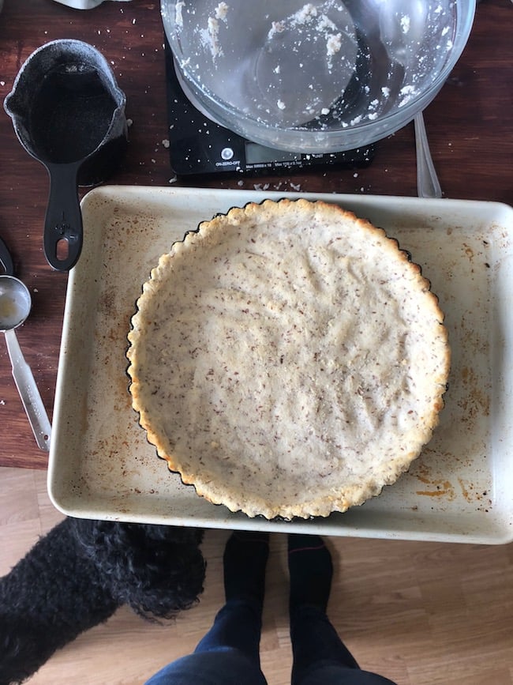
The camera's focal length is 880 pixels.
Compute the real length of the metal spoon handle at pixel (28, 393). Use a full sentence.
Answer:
The longest visible dimension of the metal spoon handle at pixel (28, 393) is 9.8cm.
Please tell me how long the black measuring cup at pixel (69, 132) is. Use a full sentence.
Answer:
Physically, the black measuring cup at pixel (69, 132) is about 17.2cm in length.
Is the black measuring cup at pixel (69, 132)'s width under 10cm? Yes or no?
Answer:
yes
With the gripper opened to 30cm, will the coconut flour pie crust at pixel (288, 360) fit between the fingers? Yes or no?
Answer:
yes
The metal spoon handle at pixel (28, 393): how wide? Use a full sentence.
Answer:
The width across the metal spoon handle at pixel (28, 393) works out to 1.4cm.
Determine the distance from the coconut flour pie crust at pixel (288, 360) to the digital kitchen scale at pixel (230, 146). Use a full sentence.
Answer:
The coconut flour pie crust at pixel (288, 360) and the digital kitchen scale at pixel (230, 146) are 17.3cm apart.
